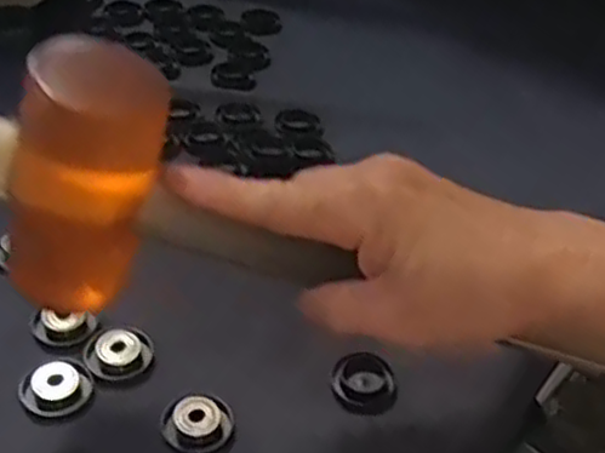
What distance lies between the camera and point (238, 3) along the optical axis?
2.399 ft

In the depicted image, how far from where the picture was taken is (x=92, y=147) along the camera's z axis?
297 millimetres

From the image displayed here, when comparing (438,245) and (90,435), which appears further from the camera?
(90,435)

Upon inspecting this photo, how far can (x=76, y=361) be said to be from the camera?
41.6cm

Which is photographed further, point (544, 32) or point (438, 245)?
point (544, 32)

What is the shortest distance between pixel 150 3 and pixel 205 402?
42.9 cm

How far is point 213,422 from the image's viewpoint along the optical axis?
39.3 cm

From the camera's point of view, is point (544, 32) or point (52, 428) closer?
point (52, 428)

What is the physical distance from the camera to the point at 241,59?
2.140ft

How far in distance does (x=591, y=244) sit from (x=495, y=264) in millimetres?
39

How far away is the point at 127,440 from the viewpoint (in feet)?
1.273

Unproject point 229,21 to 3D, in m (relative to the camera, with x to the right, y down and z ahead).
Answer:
(-0.062, -0.175, 0.702)

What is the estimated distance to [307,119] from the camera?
598 millimetres

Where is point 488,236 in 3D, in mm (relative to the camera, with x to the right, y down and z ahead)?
(67, 4, 295)

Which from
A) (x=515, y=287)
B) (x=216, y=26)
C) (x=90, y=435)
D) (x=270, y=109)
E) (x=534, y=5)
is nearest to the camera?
(x=515, y=287)

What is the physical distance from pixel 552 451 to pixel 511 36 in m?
0.495

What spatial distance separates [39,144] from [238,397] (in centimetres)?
18.1

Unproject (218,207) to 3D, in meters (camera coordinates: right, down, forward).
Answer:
(-0.032, -0.007, 0.313)

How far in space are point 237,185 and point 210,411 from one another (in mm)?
135

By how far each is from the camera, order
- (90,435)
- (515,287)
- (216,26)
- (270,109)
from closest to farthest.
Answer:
(515,287)
(90,435)
(270,109)
(216,26)

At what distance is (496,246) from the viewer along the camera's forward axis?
29.3 cm

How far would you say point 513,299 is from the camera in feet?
0.963

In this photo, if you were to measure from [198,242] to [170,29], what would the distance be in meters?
0.396
